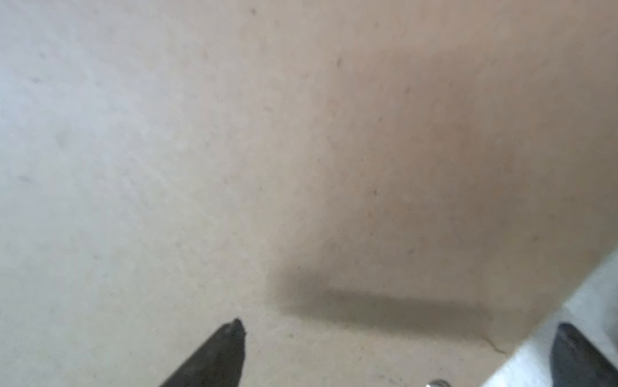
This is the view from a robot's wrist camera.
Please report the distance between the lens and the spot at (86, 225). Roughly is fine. 13 cm
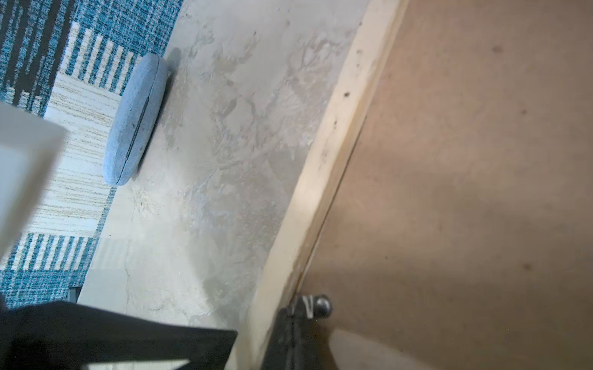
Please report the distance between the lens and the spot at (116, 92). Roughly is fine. 41 cm
